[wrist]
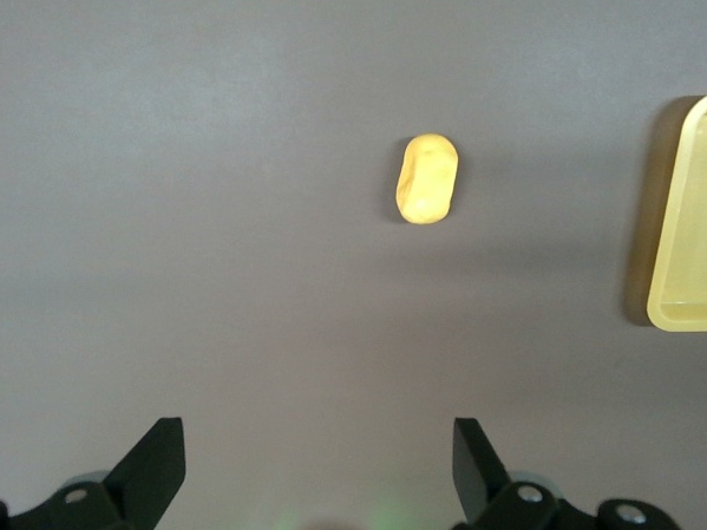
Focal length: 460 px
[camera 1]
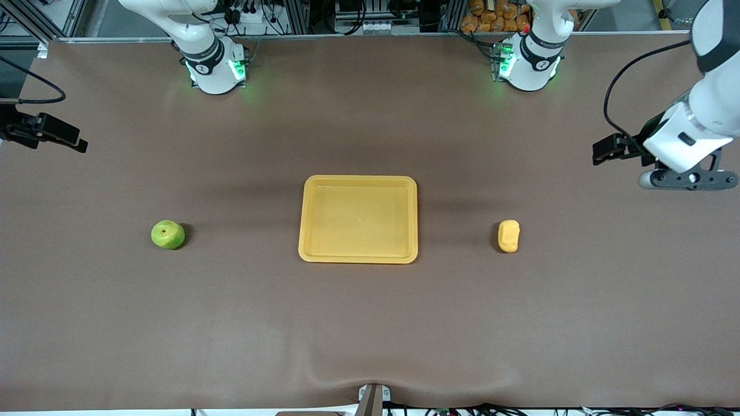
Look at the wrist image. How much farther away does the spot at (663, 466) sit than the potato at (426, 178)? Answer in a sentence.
The gap is 141 mm.
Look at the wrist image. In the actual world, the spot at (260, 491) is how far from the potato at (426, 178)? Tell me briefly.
Around 478 mm, point to point.
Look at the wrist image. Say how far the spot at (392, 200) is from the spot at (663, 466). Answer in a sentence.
They're about 508 mm apart.
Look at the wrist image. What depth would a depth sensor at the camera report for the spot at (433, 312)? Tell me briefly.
548 mm or so.
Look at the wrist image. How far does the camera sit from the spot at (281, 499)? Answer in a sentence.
It's roughly 626 mm from the lens.
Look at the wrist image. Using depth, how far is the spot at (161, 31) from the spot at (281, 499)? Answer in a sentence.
It comes to 597 mm.
